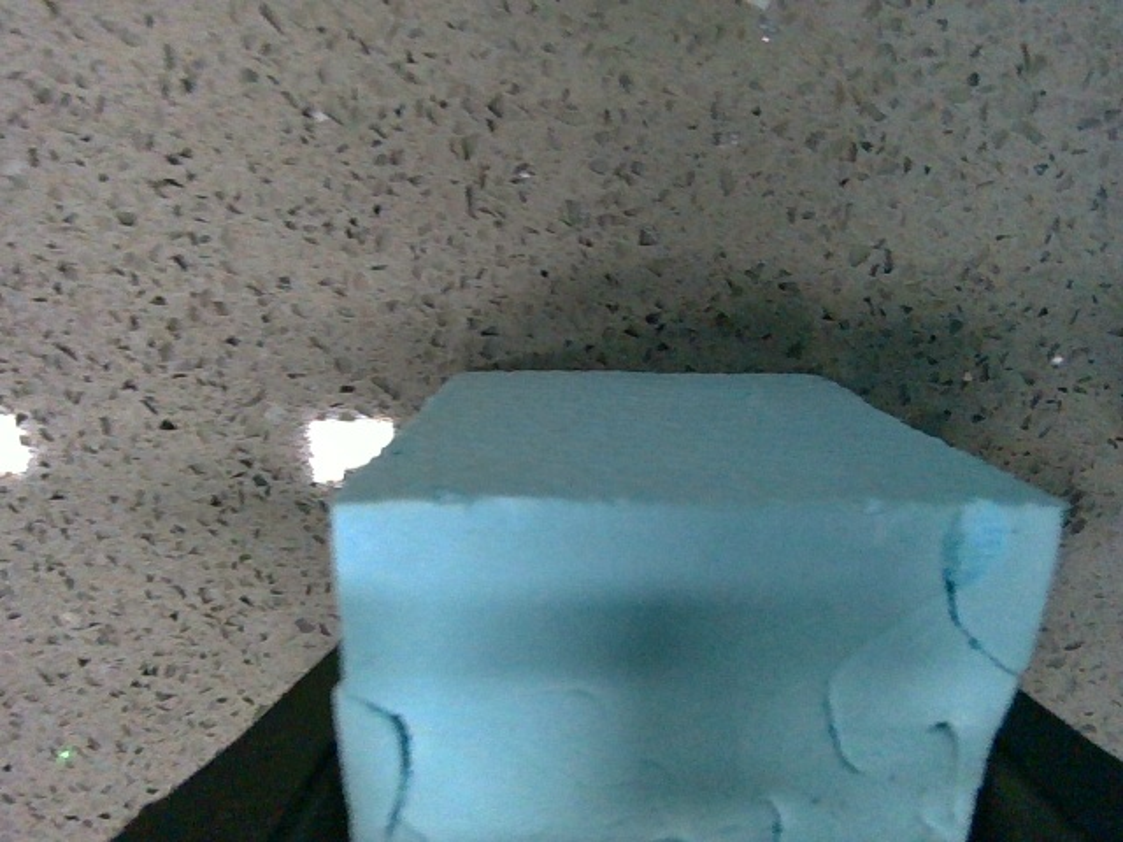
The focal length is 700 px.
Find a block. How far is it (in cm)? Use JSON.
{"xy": [653, 606], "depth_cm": 5.3}
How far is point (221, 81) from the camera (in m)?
0.099
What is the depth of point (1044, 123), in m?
0.096
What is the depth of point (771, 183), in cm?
9.9
